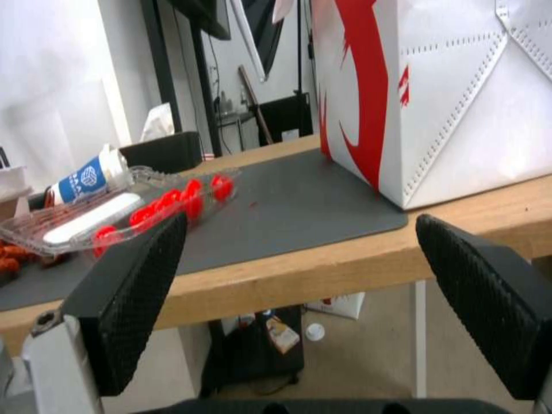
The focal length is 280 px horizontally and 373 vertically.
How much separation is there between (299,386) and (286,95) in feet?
6.835

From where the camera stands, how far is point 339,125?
35.4 centimetres

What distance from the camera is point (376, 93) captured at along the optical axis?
253mm

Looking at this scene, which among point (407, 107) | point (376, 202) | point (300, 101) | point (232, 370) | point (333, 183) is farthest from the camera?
point (300, 101)

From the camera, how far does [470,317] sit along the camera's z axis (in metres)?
0.089

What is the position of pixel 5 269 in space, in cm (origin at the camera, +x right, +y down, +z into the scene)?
(-29.8, 5.1, 30.4)

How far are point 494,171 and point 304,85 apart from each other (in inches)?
100.19

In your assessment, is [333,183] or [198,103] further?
[198,103]

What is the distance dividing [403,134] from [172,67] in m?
0.965

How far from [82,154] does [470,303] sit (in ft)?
3.321

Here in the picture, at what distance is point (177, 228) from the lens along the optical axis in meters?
0.112

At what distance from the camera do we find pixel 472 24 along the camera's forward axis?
0.218 meters

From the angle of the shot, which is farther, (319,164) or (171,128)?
(171,128)

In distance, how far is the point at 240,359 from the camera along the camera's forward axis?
1.227 m

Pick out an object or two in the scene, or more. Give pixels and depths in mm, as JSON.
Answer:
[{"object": "bag", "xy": [448, 98], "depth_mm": 226}, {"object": "tray", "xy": [144, 210], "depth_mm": 322}]

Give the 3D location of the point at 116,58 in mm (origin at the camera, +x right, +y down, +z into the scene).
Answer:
(-487, -335, 837)

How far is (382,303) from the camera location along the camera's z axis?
146.0 cm

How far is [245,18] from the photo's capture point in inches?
47.96
